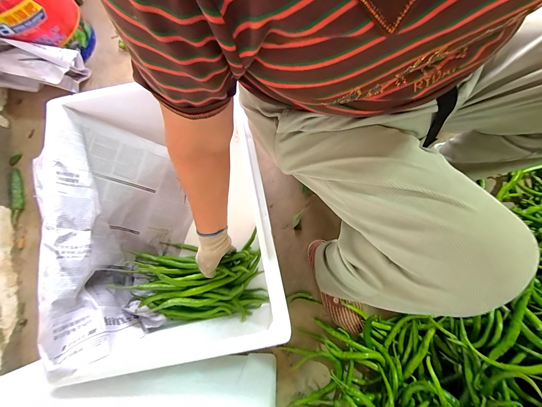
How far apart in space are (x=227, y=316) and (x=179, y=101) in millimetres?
478

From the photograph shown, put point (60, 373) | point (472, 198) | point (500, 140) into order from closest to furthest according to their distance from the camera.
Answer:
point (472, 198), point (60, 373), point (500, 140)

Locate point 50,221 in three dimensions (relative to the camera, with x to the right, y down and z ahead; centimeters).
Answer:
(-42.6, 3.5, 46.8)

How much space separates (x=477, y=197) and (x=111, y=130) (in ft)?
2.31

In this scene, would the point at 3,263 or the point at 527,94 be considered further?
the point at 3,263

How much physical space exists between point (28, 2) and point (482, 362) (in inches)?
54.26

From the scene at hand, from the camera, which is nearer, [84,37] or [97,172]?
[97,172]

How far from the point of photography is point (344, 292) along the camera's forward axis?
0.47 metres

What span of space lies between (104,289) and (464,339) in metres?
0.79

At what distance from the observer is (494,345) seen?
48.9 cm

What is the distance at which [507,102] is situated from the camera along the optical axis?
0.38 meters

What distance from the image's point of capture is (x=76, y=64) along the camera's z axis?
75.5cm

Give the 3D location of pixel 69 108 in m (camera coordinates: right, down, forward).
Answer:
(-0.441, -0.207, 0.529)

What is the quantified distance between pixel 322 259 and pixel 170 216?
426 mm

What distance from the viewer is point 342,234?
1.367 ft

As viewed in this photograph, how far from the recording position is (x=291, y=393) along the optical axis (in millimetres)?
613

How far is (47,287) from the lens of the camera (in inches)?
17.11

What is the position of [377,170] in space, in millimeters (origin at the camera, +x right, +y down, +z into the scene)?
(128, -40, 291)

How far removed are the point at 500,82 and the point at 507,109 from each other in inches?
1.69

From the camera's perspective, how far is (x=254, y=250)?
25.33 inches

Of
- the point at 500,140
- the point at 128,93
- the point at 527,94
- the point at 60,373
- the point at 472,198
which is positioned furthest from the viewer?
the point at 128,93

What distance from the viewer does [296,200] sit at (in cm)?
71.1

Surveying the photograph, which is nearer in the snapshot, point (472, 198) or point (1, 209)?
point (472, 198)
